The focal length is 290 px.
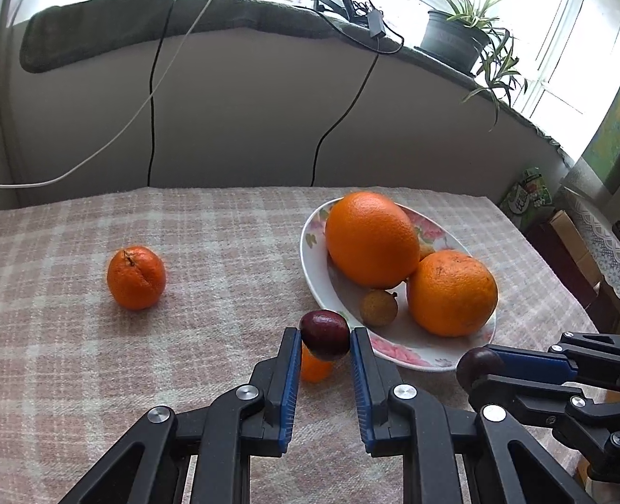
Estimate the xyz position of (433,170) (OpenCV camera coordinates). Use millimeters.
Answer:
(262, -175, 570)

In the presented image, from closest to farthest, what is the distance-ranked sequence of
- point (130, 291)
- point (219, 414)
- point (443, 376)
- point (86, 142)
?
point (219, 414)
point (130, 291)
point (443, 376)
point (86, 142)

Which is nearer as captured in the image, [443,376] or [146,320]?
[146,320]

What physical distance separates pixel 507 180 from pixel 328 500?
0.902 metres

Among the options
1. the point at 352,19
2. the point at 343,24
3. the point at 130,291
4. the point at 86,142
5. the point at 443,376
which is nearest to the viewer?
the point at 130,291

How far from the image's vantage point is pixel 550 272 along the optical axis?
374mm

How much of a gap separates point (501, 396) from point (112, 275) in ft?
0.705

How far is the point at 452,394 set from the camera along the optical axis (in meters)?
0.180

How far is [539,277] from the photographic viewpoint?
13.73 inches

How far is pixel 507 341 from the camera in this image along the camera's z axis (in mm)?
235

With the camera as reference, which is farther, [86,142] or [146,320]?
[86,142]

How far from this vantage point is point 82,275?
0.170 meters

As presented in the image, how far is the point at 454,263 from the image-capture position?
19.1cm

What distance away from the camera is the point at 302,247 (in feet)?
0.669

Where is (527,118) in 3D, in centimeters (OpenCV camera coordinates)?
(55.7, -35.7, 55.1)

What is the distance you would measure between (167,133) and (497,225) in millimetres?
524

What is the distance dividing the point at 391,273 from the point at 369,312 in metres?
0.030

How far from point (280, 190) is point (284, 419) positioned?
0.267m

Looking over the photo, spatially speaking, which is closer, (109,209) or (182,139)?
(109,209)

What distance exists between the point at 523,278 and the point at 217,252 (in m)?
0.390

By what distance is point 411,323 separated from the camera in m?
0.212

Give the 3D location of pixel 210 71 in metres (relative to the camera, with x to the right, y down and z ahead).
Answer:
(-0.123, -0.220, 0.295)

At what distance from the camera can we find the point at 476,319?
177 mm
